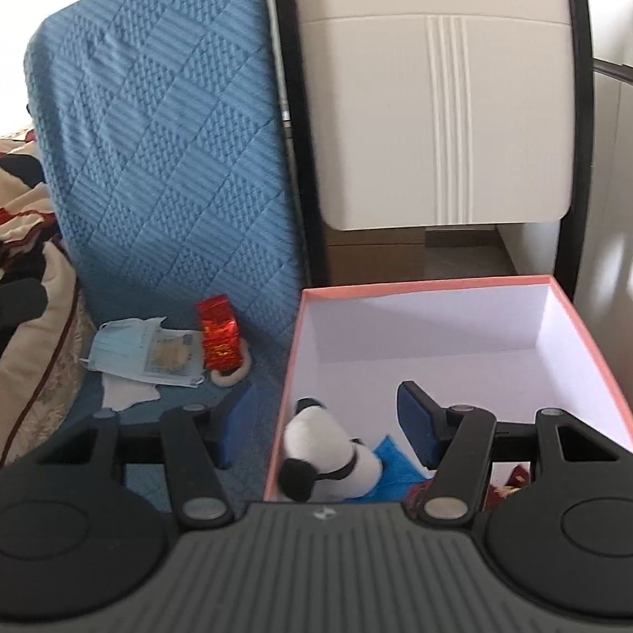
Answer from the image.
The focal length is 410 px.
Of the two objects, the red packet and the face mask, the one with the shorter real length is the red packet.
From the camera's view, relative to the face mask, the pink box at column 503, row 345 is on the right.
The red packet, compared to the pink box at column 503, row 345, appears on the left side in the image.
